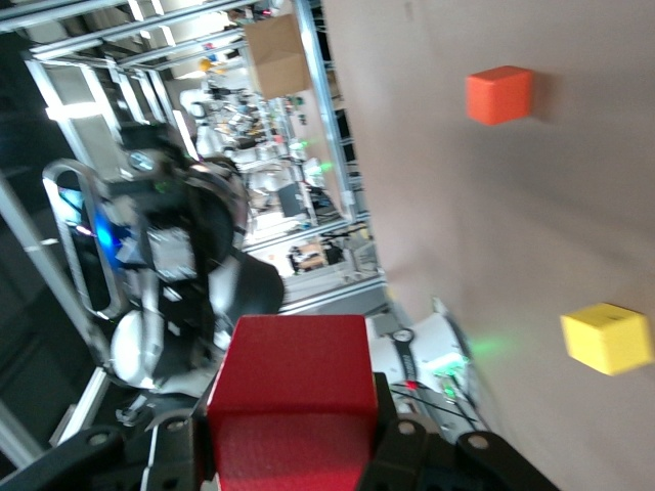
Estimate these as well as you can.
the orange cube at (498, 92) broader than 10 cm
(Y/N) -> N
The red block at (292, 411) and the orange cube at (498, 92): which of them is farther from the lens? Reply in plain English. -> Probably the orange cube.
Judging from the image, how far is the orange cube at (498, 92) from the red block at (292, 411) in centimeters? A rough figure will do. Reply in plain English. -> Estimated: 43 cm.
